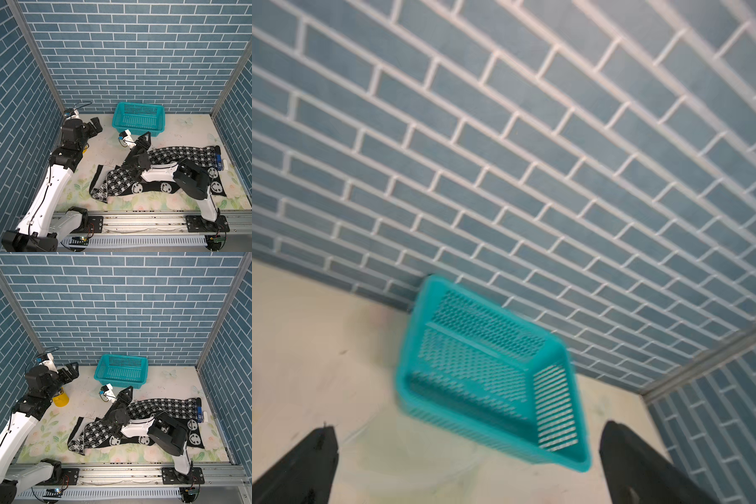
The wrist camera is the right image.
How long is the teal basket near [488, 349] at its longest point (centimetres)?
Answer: I'd guess 37 cm.
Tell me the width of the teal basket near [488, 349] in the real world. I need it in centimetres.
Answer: That'd be about 25 cm.
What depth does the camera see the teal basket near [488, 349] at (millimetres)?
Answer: About 671 mm.
